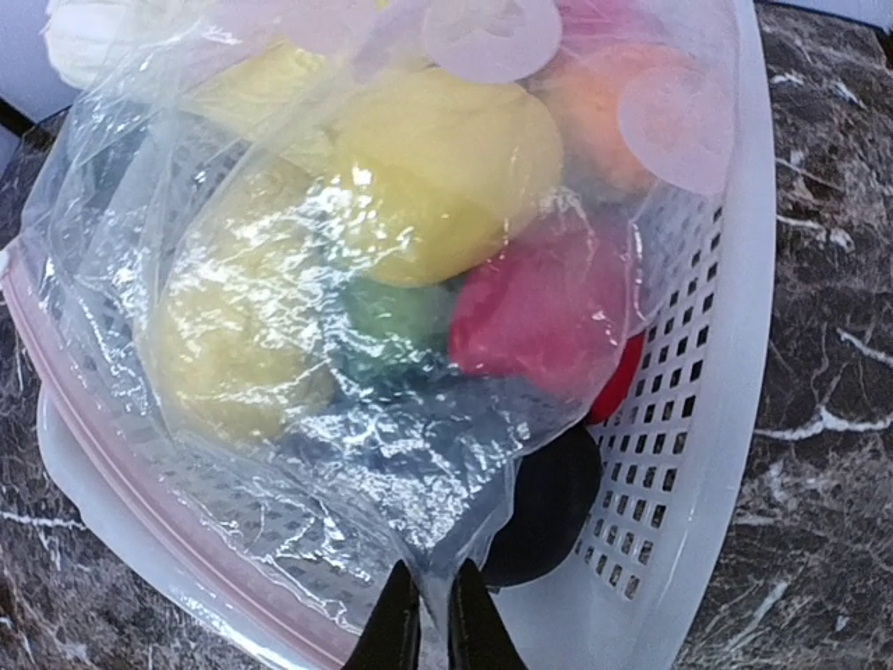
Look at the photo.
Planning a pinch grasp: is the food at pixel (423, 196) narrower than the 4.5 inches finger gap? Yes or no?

yes

